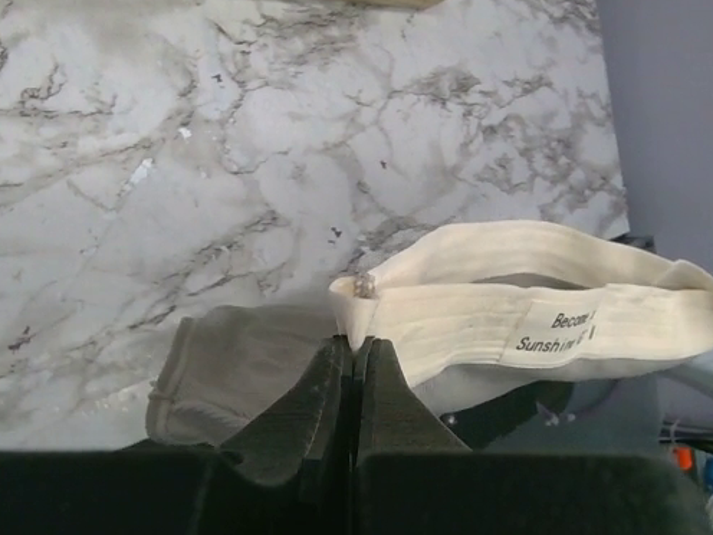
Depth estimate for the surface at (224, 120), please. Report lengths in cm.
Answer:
38.1 centimeters
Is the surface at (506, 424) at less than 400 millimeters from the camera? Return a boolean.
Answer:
false
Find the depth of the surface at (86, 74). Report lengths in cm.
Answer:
32.7 centimeters
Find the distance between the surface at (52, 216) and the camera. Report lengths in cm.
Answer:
31.2 centimeters
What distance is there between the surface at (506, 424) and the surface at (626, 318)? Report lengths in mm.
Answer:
354 millimeters
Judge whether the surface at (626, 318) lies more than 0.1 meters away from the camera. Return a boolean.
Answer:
true
